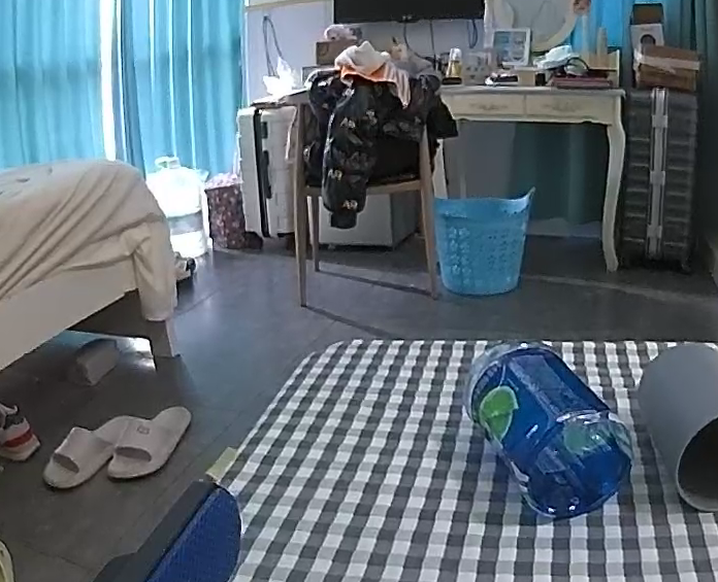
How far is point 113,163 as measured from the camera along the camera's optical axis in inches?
62.41

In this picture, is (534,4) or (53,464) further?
(534,4)

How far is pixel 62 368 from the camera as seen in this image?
176.0 cm

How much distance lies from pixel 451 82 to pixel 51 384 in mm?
1826

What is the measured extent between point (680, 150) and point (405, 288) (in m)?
1.124

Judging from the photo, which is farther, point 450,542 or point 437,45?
point 437,45

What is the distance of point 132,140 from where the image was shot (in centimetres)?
355.0

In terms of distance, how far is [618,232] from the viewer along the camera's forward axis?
7.458 ft

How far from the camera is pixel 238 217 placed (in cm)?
297.4

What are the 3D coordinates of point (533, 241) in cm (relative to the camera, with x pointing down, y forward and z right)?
(-21.3, 262.0, 73.7)

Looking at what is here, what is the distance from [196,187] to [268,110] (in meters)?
0.550

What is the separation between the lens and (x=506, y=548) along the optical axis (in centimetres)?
30.4

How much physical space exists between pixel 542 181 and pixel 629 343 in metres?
2.244

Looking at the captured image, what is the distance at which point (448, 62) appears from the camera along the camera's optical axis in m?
2.515

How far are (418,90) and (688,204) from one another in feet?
3.600

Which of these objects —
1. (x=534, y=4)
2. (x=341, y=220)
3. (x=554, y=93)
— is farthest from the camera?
(x=534, y=4)

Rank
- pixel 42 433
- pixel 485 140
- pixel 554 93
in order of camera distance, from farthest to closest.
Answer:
pixel 485 140
pixel 554 93
pixel 42 433

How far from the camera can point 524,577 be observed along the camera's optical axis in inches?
11.12

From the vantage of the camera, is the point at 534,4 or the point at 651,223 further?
the point at 534,4

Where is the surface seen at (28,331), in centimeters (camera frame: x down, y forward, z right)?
(8.3, 131.5, -76.6)

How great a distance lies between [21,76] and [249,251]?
1570 millimetres

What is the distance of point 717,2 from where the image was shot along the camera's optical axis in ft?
6.758

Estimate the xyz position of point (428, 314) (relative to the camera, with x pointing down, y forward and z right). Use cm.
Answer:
(7.5, 200.8, 22.0)
